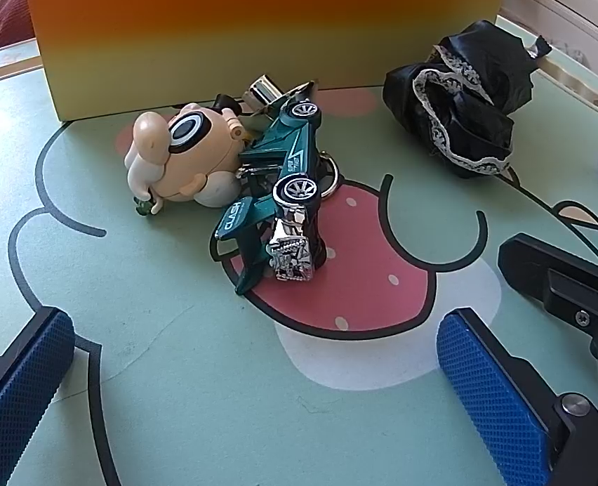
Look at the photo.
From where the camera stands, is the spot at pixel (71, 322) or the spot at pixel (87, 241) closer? The spot at pixel (71, 322)
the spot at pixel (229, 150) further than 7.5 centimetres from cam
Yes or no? Yes
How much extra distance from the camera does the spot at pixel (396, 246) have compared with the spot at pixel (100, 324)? 2.6 centimetres
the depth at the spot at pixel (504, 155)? 15.6 centimetres
